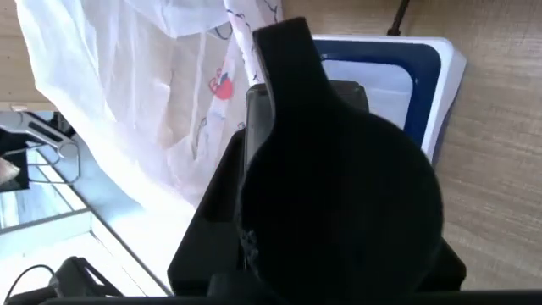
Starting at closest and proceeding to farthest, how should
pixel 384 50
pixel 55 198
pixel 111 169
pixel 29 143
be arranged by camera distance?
1. pixel 384 50
2. pixel 111 169
3. pixel 29 143
4. pixel 55 198

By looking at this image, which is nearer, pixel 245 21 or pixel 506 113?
pixel 506 113

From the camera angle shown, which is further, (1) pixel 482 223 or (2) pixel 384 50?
(1) pixel 482 223

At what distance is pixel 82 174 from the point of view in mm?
2593

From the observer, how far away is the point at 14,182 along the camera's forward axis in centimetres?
228.9

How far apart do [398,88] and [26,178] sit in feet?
10.095

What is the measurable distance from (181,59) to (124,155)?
148mm

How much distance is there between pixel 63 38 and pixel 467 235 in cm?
35.8

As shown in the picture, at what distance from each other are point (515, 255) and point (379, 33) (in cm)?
17.4

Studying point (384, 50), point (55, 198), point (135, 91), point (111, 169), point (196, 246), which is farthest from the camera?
point (55, 198)

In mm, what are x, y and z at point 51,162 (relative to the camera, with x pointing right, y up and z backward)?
(-2377, -117, -2984)

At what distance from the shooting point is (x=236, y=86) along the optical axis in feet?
1.001

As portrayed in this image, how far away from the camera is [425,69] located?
0.139m

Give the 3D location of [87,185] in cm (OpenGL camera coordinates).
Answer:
(-167.6, -30.8, -252.7)

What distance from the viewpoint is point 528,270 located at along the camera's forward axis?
0.172 m

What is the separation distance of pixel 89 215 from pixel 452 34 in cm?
302.5

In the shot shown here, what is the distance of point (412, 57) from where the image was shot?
0.141 m

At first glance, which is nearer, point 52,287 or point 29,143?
point 52,287

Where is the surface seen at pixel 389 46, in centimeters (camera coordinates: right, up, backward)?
(6.4, 5.6, -14.7)

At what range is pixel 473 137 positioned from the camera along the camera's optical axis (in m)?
0.181

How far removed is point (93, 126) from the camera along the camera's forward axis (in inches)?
10.27

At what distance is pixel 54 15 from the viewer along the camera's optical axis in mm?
233

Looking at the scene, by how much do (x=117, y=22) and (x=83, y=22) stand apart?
0.163ft
